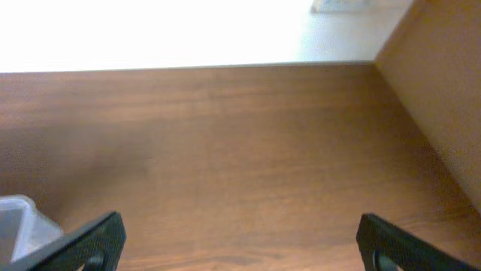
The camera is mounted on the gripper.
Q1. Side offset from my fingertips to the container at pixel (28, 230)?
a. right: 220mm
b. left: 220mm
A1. b. left: 220mm

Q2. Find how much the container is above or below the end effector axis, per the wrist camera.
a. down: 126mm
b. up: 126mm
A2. a. down: 126mm

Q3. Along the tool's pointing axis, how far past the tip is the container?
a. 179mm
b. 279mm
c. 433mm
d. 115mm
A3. d. 115mm

